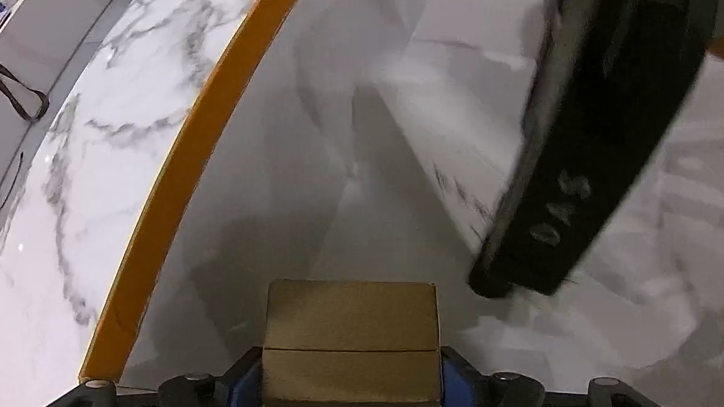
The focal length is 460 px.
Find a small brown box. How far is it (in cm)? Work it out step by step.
Location: (349, 352)
Endpoints: (263, 353), (439, 356)
Size in the image = √((439 − 263)² + (356 − 353)²) = 176 px
Real size ≈ 5.1 cm
Distance from the camera = focal length × real size ÷ size in the image = 460 × 5.1 ÷ 176 = 13.3 cm
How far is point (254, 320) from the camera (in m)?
0.184
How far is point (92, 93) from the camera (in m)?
0.382
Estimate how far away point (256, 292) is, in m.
0.185
